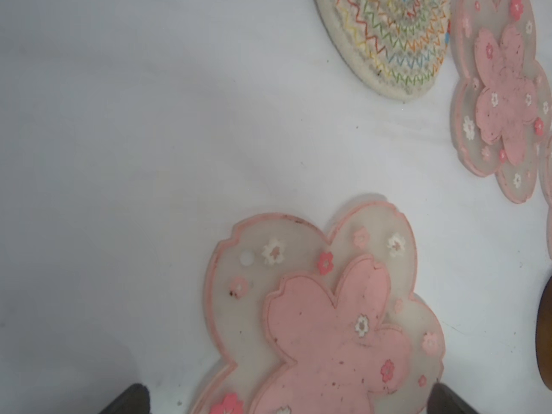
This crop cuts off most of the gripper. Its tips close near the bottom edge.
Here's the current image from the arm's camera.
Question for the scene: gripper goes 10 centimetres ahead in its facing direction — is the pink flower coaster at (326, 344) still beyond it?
no

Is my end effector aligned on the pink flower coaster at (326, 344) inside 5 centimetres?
yes

